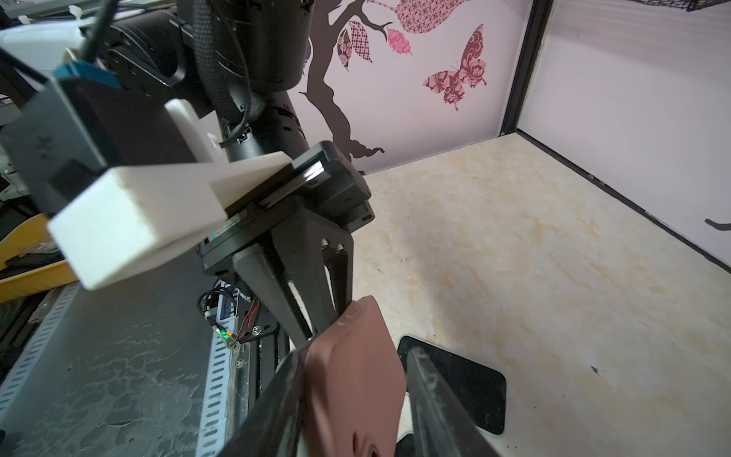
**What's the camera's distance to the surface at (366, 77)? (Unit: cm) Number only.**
62.7

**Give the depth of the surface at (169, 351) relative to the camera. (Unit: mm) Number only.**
442

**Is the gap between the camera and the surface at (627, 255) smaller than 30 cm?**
no

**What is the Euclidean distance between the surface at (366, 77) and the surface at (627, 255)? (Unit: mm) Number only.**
617

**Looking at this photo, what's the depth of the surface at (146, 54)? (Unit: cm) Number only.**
16.0

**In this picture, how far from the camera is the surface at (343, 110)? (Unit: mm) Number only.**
664

